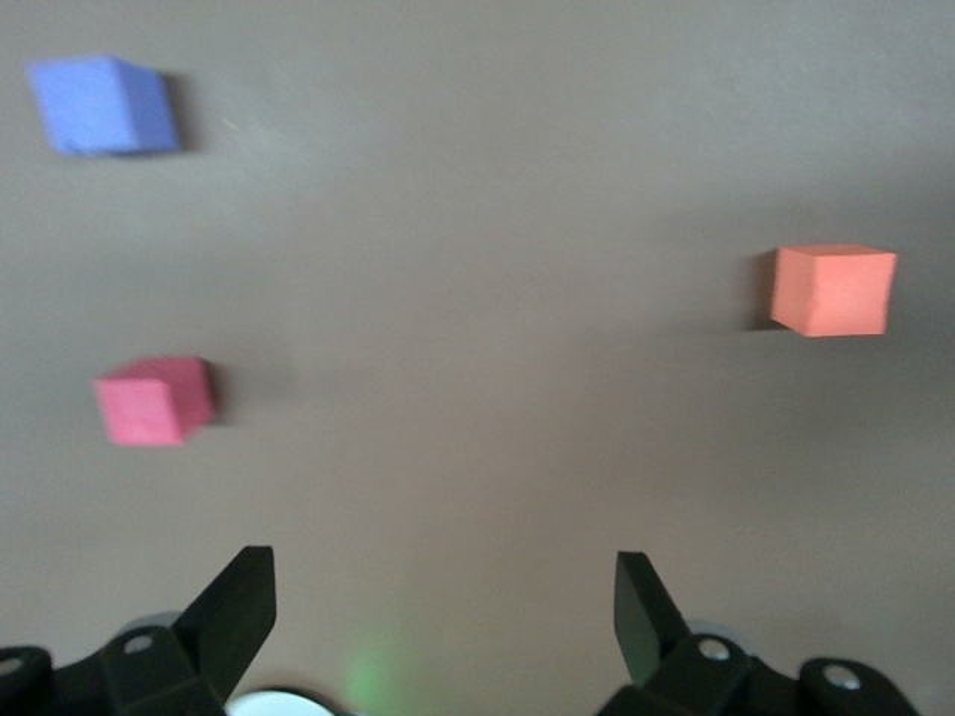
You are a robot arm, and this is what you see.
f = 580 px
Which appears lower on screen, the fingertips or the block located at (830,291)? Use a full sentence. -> The fingertips are lower in the 2D image.
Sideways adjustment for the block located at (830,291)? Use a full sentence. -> The left-right offset of the block located at (830,291) with respect to the end effector is 271 millimetres right.
